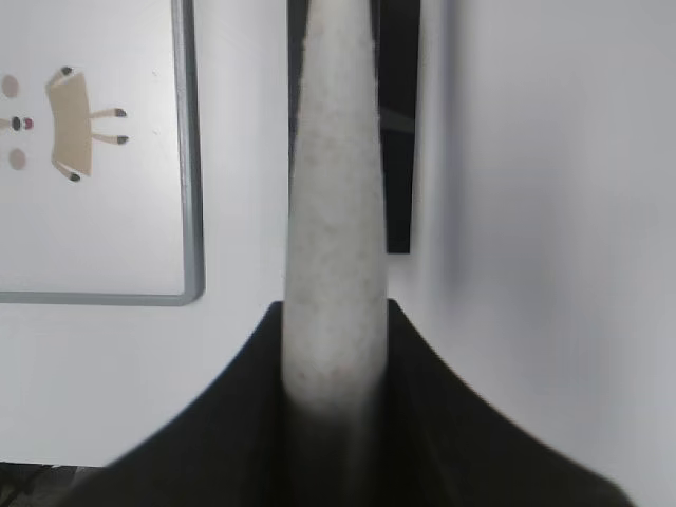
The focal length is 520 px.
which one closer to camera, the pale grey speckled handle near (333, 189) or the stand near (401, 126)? the pale grey speckled handle
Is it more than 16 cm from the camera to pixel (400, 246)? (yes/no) yes
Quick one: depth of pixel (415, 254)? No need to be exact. 33 cm
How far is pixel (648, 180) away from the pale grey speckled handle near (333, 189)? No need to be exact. 30 cm
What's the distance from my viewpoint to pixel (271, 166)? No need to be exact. 32 cm
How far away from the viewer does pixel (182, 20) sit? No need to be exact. 30 cm
